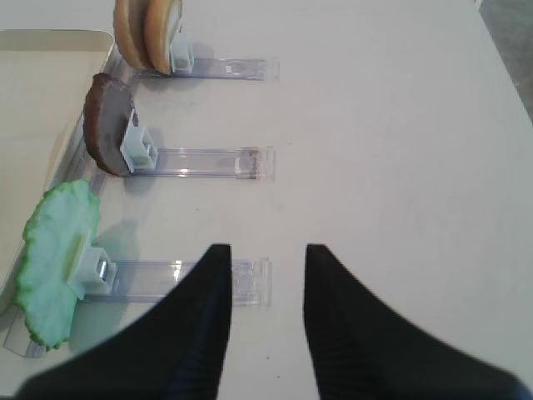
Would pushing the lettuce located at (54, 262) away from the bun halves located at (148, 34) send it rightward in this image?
no
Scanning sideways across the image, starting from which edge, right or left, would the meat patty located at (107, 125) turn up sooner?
left
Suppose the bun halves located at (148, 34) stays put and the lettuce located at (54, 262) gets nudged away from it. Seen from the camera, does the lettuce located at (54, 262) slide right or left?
left
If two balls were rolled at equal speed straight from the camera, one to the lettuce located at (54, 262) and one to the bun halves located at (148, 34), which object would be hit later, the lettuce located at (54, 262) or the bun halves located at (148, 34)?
the bun halves
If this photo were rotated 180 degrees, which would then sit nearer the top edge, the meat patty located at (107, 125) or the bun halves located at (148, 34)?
the meat patty
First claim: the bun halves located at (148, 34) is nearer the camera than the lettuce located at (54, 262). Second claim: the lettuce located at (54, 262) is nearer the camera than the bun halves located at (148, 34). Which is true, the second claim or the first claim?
the second claim
